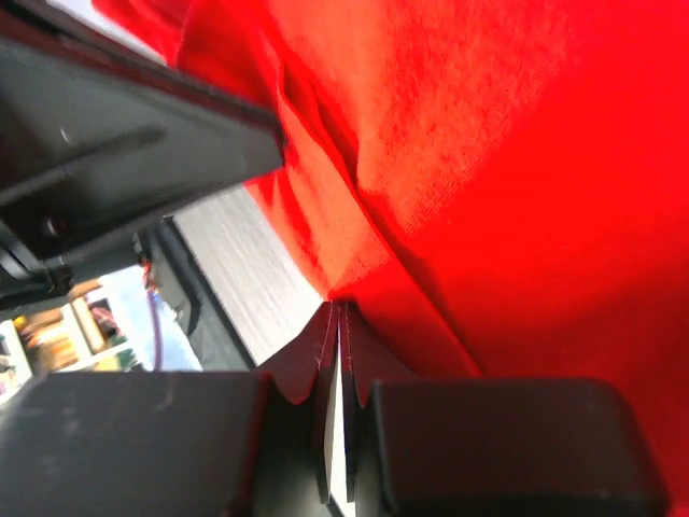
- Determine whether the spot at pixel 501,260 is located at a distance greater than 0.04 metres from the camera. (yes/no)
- yes
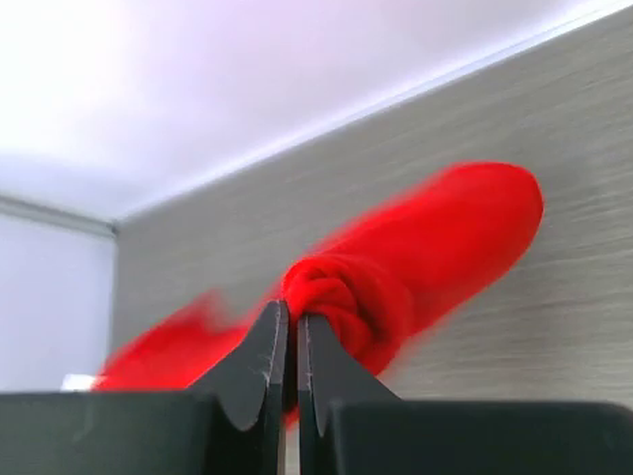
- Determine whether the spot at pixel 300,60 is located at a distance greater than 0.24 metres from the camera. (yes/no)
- yes
